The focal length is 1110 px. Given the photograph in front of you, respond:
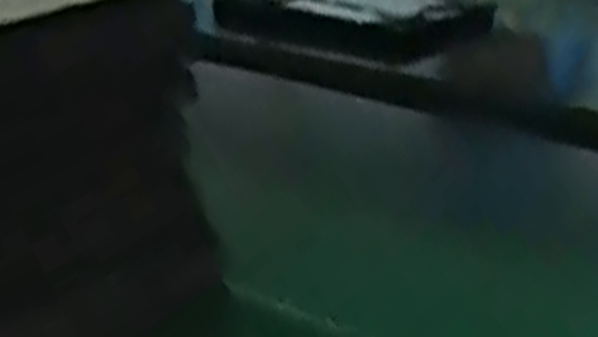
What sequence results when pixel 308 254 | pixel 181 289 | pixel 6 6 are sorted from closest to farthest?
pixel 6 6 < pixel 181 289 < pixel 308 254

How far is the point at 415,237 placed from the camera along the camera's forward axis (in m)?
0.851

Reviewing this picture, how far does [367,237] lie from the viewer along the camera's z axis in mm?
831

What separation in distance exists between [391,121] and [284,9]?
11.04 inches

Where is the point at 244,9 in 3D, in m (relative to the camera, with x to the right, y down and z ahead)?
(-0.052, -0.154, 1.080)

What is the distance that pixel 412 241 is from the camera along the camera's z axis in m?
0.851

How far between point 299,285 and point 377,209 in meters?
0.083

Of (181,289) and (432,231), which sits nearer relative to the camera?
(181,289)

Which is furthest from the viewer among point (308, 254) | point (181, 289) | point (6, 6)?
point (308, 254)

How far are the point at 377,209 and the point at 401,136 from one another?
0.059 metres

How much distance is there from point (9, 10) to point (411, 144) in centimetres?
48.8

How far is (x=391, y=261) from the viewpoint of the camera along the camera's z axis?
85.4 cm

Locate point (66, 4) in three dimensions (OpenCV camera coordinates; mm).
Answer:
(-76, -54, 371)

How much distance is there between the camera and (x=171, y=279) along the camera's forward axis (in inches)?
17.02

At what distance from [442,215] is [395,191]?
0.144ft

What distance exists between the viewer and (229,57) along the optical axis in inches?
32.49

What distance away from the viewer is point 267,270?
791 millimetres

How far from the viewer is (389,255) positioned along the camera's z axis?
0.849 meters

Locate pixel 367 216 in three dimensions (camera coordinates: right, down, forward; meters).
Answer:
(0.051, 0.036, 0.827)

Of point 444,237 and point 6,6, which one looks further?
point 444,237

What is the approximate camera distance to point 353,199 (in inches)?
32.31

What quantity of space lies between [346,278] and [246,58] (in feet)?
0.608

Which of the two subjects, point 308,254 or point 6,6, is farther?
point 308,254
